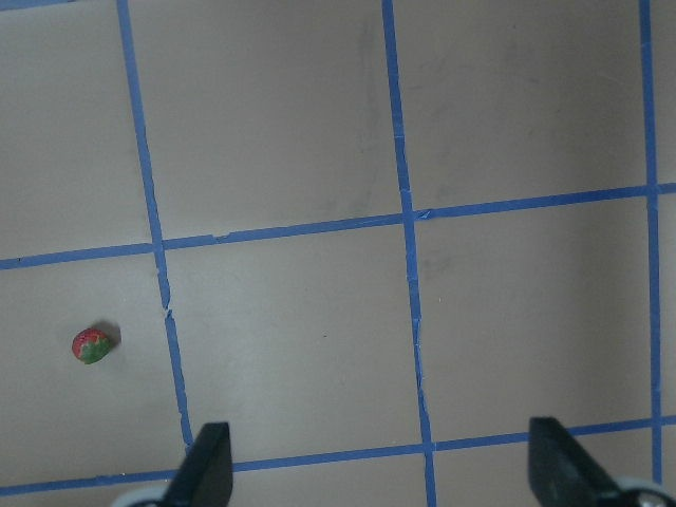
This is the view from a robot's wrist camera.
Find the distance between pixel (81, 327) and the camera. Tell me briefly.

The depth of pixel (81, 327) is 19.1 in.

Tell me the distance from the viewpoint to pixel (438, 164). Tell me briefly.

The camera depth at pixel (438, 164) is 18.3 in.

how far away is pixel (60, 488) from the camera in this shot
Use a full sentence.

From where the picture was taken, pixel (60, 488) is about 20.0 in away.

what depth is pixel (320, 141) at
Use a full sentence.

From where the picture was taken, pixel (320, 141) is about 18.2 in away.

